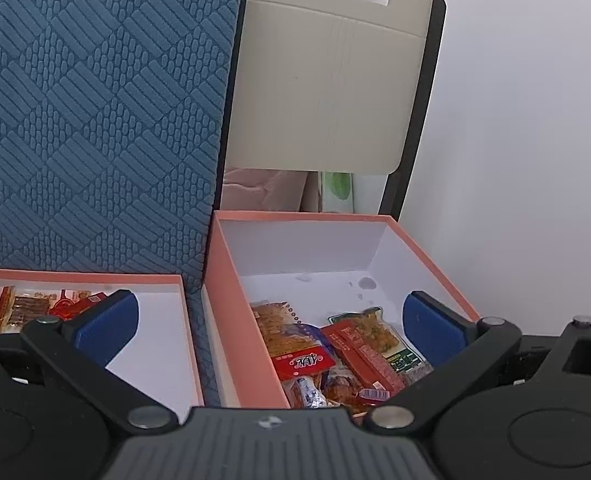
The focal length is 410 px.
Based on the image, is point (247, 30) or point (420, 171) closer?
point (247, 30)

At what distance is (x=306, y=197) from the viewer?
1.339 m

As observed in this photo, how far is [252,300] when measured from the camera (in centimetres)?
61.2

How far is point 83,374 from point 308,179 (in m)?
1.250

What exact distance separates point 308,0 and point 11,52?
0.391 m

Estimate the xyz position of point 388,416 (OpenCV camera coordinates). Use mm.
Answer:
(16, 30, 66)

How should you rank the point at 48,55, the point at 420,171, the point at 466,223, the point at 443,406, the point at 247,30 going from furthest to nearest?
the point at 420,171 → the point at 466,223 → the point at 247,30 → the point at 48,55 → the point at 443,406

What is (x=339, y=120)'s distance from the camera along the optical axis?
1.993 feet

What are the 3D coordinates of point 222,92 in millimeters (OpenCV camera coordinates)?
(-87, -175, 476)

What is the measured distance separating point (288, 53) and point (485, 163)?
44.7 centimetres

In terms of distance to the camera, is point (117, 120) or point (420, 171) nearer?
point (117, 120)

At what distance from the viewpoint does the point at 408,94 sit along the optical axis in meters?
0.623

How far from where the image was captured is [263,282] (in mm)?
650

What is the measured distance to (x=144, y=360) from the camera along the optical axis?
0.488 metres

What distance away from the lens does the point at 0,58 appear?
1.219 ft

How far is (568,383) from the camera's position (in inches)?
2.64

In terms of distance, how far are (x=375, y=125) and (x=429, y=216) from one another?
35.5 centimetres

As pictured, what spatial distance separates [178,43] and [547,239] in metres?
0.634

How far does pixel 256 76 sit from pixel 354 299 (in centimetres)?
36.8

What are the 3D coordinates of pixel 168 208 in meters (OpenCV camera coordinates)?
(-0.167, -0.039, 0.537)

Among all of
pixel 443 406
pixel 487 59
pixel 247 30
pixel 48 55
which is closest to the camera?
pixel 443 406

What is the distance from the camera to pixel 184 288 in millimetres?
599
